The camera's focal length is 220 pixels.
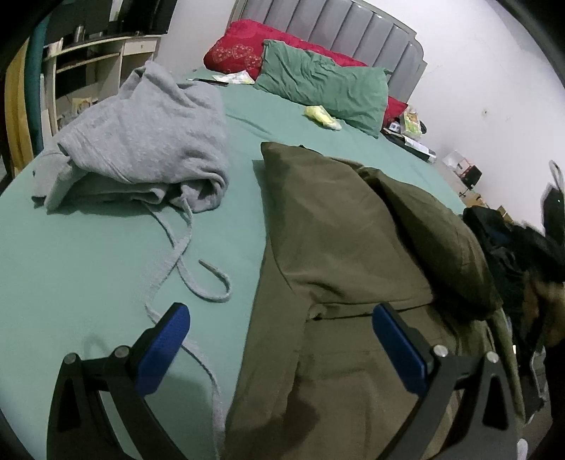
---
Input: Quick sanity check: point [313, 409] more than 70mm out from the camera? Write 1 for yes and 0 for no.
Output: 1
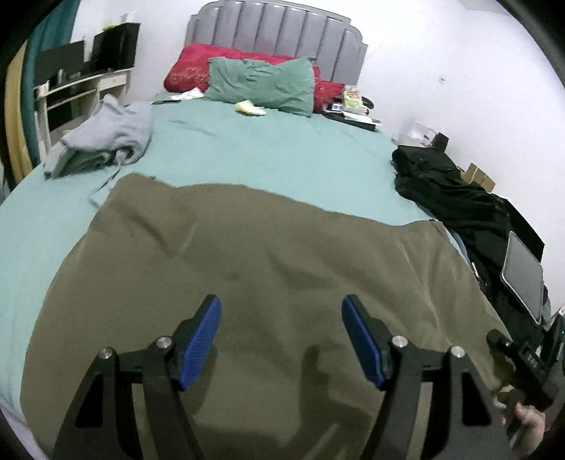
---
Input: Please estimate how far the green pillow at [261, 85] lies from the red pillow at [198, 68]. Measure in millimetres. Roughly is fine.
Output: About 521mm apart.
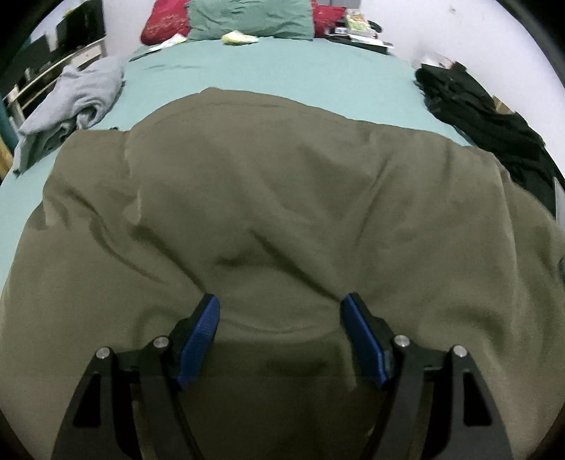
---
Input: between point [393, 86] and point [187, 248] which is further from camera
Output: I'd go with point [393, 86].
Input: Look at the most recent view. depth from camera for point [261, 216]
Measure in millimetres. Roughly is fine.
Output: Somewhere near 122mm.
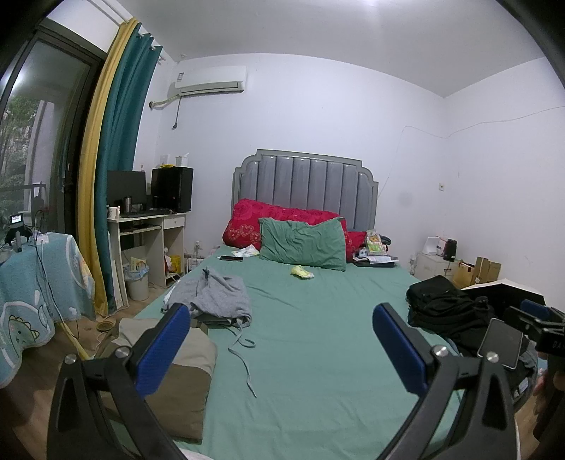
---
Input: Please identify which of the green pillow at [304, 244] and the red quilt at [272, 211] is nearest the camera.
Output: The green pillow is closest.
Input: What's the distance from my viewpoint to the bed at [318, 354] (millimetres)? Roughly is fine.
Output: Around 617mm.
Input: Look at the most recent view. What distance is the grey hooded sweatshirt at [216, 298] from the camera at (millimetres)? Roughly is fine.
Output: The depth is 740mm.
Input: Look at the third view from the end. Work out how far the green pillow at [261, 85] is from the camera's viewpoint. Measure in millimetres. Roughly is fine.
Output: Approximately 926mm.
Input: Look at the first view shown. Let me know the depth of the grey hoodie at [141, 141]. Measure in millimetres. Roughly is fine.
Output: Close to 177mm.
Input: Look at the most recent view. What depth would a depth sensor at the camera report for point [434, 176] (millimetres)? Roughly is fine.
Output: About 2156mm from the camera.
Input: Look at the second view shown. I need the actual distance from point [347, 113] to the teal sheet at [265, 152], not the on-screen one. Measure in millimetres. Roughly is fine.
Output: I'd say 907mm.
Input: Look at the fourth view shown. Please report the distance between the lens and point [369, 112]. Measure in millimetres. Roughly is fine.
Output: That's 2034mm.
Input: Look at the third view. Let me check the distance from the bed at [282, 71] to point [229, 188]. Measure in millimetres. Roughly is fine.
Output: approx 380mm
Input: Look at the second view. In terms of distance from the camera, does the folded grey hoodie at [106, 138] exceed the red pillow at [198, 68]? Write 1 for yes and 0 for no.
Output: 0
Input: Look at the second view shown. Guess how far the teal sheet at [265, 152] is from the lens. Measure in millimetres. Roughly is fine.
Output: That's 522mm.
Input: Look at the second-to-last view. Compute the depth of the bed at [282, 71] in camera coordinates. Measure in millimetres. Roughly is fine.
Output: It's 341mm away.
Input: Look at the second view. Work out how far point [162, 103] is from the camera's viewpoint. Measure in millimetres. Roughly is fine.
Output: I'd estimate 884mm.
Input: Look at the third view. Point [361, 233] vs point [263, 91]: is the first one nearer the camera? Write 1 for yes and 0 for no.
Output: 1
